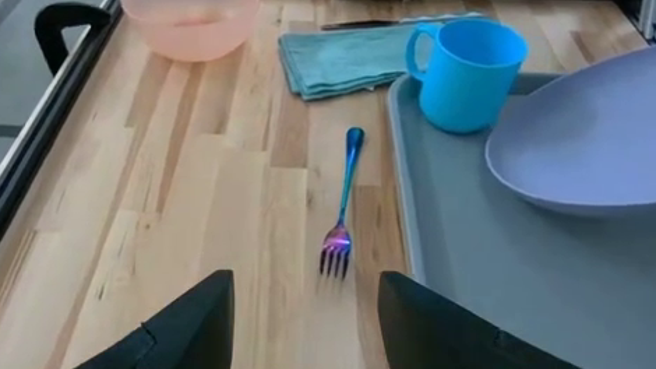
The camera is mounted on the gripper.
### lateral delta fingertips to the blue cup
Round it. Don't use digits.
eighteen centimetres right

### How far left/right must the TCP travel to sit in line with the handle at 355,134? Round it. Don't use digits.
eight centimetres right

### Determine the left-right offset of the lavender plate at 602,147 from the fingertips. Round it. Don't use digits.
thirty centimetres right

### What's the depth of the lavender plate at 602,147 in this frame? Round it. Don't use digits.
forty-two centimetres

### how far do the fingers have to go forward to get to the blue cup
Round it. Don't use digits.
thirty-seven centimetres

### What's the distance from my viewpoint to the handle at 355,134? Round it. Don't use digits.
forty-nine centimetres

